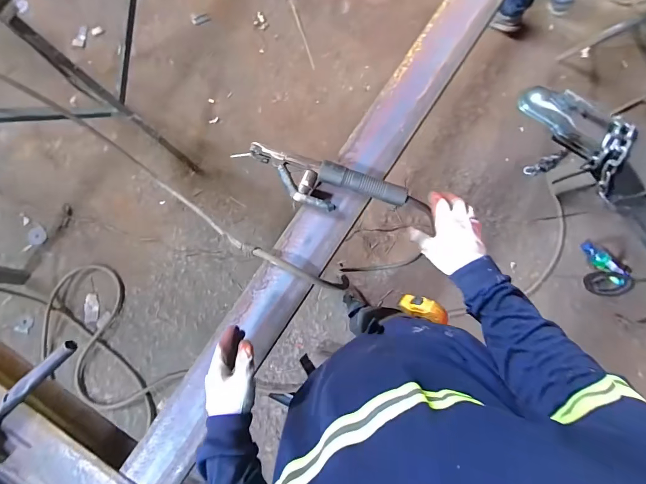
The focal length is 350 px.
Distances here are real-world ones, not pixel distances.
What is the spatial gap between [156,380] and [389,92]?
4.267 ft

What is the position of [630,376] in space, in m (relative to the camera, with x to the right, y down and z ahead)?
(1.218, 0.532, 1.390)

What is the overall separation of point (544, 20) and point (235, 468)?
2053 mm

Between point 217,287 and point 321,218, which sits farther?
point 217,287

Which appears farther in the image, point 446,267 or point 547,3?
point 547,3

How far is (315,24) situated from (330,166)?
4.258 ft

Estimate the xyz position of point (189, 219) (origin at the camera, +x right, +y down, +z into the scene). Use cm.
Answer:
(-56.1, -9.6, 147.4)

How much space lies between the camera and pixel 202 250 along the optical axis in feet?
4.765

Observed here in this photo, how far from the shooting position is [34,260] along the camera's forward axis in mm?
1403

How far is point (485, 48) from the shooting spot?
1.521m

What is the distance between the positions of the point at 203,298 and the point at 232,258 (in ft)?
0.643

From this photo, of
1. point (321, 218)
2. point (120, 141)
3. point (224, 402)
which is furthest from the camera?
point (120, 141)

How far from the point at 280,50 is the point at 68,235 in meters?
1.177

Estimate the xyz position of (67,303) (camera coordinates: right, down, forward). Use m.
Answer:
(-1.007, 0.243, 1.386)

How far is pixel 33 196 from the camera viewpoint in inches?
57.03

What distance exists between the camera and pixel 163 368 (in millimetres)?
1359

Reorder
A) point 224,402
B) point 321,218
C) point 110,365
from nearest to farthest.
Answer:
point 224,402 → point 321,218 → point 110,365

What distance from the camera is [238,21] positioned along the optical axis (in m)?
1.604

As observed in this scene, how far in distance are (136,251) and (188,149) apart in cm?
48.2

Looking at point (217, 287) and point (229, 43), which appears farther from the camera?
point (229, 43)

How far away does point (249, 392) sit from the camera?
0.498 meters

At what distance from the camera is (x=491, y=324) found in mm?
462

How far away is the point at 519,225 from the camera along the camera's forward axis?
1.431m
